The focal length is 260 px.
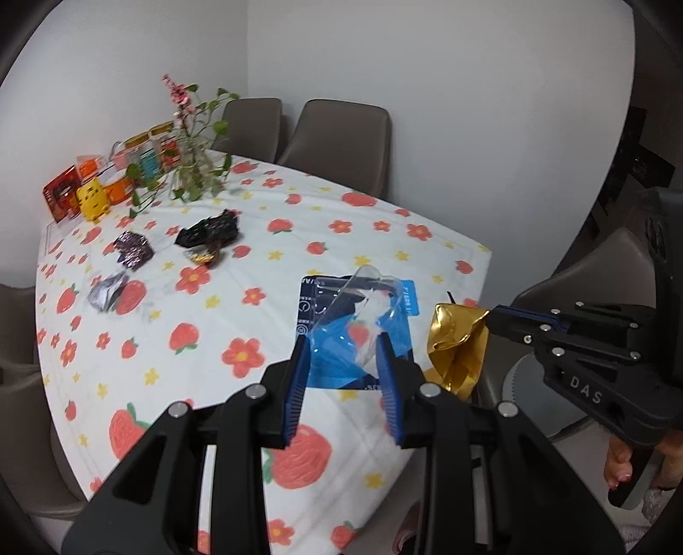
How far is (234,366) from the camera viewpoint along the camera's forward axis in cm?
29.5

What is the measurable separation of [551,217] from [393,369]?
3.491ft

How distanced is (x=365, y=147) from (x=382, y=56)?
0.401 meters

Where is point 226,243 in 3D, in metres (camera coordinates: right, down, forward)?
(-0.217, -0.062, 0.453)

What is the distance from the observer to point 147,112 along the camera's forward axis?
0.759 metres

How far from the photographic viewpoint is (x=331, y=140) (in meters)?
0.973

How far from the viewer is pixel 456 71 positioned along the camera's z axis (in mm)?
641

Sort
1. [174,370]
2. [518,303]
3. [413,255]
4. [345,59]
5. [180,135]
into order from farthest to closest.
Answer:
1. [345,59]
2. [518,303]
3. [180,135]
4. [413,255]
5. [174,370]

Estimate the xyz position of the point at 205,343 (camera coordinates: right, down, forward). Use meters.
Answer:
(-0.186, 0.090, 0.313)

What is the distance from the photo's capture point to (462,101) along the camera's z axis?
27.82 inches

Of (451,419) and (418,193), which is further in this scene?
(418,193)

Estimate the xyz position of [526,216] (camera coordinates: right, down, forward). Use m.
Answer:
(0.720, -0.239, 0.826)

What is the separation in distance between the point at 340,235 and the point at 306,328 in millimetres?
344

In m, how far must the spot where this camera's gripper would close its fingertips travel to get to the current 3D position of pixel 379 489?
0.204

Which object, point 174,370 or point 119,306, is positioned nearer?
point 174,370

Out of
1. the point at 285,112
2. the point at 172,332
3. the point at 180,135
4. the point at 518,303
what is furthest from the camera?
the point at 285,112

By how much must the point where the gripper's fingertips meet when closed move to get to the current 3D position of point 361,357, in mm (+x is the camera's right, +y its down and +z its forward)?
(10, 10, 11)

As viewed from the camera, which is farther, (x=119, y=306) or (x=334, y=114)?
(x=334, y=114)

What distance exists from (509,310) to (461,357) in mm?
51

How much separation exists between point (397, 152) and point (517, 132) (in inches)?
19.91

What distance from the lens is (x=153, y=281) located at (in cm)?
38.0

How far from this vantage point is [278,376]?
0.088 m

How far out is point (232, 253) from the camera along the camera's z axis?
0.435 metres

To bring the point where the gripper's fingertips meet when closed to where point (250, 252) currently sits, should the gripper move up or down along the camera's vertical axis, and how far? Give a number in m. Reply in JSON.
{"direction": "up", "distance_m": 0.079}

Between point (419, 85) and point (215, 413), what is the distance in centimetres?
106.7

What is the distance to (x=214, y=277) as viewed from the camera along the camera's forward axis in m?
0.395

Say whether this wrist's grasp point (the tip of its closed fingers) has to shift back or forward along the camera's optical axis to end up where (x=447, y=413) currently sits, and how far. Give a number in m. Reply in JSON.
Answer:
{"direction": "back", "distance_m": 0.065}
